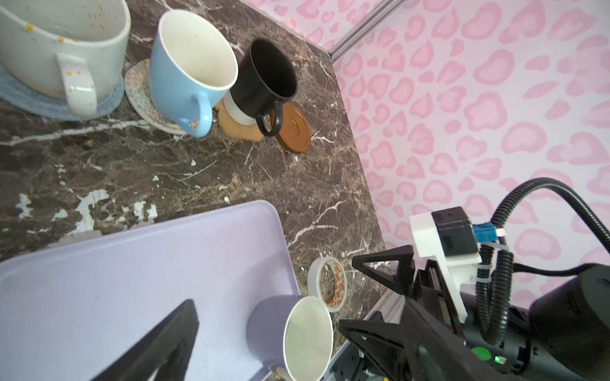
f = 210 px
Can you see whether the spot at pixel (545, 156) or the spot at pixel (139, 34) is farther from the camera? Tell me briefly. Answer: The spot at pixel (545, 156), by depth.
